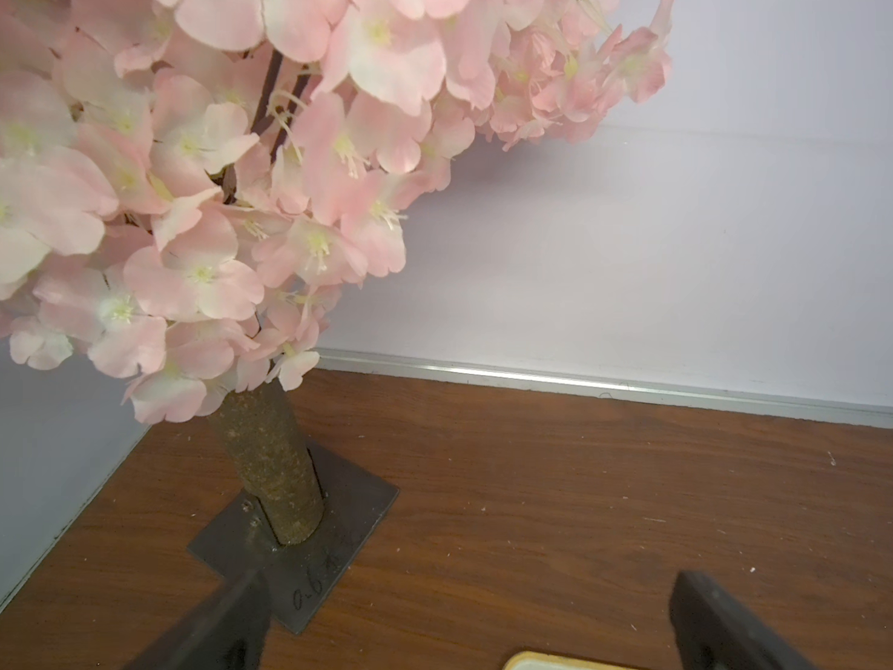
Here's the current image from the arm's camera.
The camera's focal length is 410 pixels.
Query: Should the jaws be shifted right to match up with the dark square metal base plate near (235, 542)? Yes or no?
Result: No
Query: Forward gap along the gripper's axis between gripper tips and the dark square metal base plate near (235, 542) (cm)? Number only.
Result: 19.0
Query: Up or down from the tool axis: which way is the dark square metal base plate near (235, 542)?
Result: down
